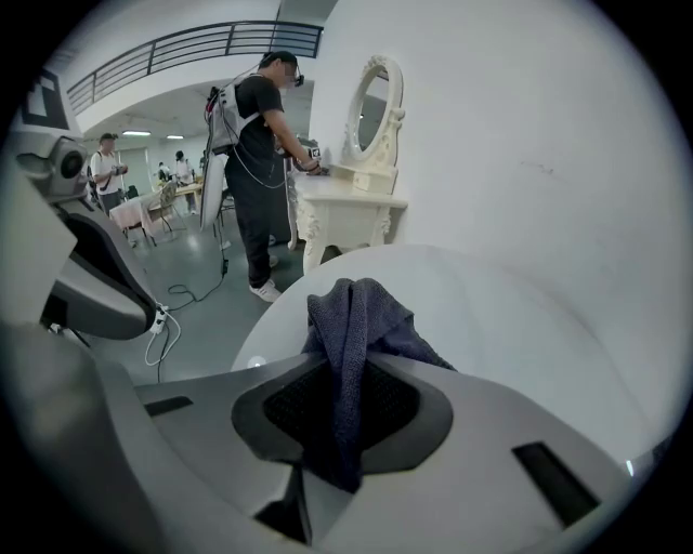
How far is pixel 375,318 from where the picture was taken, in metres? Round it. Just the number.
0.11
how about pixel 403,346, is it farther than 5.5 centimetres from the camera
Yes
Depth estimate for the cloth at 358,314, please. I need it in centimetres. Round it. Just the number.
11
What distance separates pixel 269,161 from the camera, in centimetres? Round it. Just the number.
80
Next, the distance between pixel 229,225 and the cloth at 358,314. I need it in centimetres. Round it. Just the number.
262
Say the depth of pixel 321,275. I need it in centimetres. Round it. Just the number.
19
